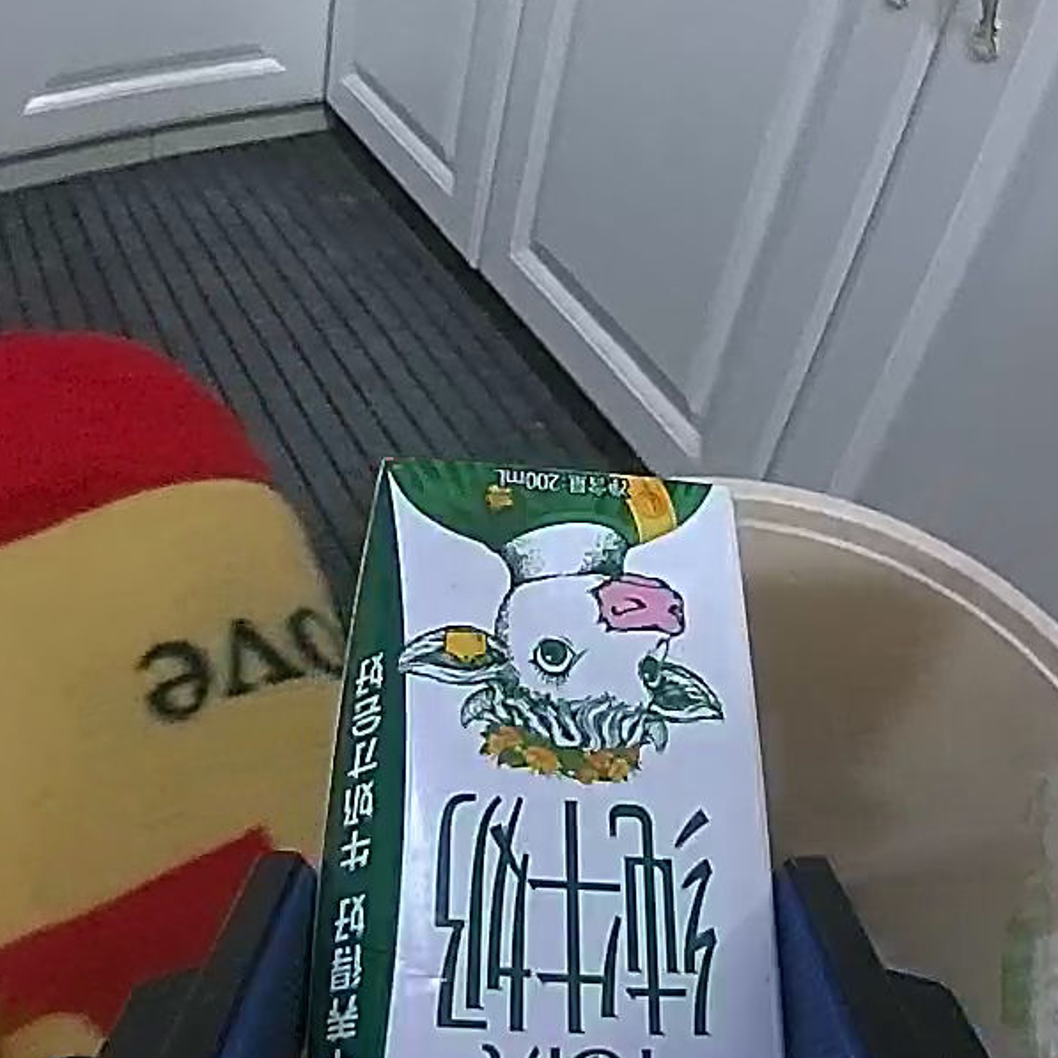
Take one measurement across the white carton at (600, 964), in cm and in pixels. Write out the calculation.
Real size ≈ 4.6 cm
Endpoints: (314, 964), (773, 964)
Size in pixels = 773 − 314 = 459 px
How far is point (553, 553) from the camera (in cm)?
13.1
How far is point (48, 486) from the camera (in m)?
0.22
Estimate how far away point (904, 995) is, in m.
0.09
